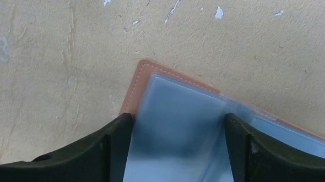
**Question:** how much to nudge the hand left or right for the card holder at <182, 125>
**Answer:** Maybe 0.3 centimetres right.

**Question:** What's the range from the camera to the card holder at <182, 125>?
**Answer:** 15.1 centimetres.

